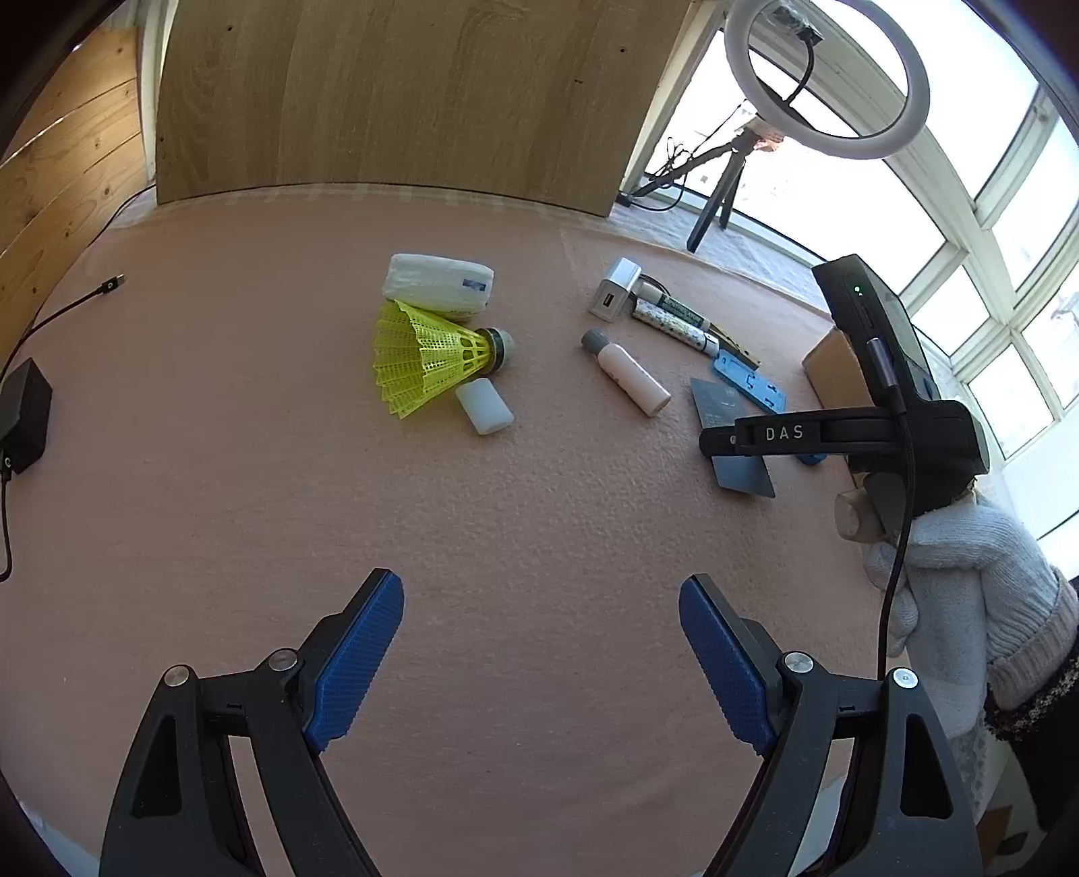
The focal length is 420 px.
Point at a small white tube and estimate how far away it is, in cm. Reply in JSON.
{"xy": [484, 405], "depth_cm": 22.2}
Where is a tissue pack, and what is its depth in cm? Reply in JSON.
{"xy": [439, 284], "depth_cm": 19.2}
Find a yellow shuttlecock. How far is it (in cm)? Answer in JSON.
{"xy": [432, 355], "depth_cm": 18.8}
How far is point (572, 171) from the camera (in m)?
0.377
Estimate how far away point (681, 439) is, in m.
0.270
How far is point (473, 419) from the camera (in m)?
0.221
